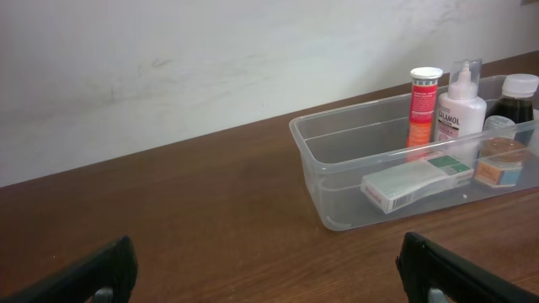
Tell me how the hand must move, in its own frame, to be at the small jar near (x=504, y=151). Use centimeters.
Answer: 25 centimeters to the right, 6 centimeters down and 19 centimeters forward
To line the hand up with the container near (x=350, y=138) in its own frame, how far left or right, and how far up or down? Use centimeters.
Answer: 12 centimeters to the right and 8 centimeters down
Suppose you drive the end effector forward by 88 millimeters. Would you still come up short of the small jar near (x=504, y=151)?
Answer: yes
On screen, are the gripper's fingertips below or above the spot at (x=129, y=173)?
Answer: below
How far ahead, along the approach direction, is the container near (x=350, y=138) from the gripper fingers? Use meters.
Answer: 0.29 meters
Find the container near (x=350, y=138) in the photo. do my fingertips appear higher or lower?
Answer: lower
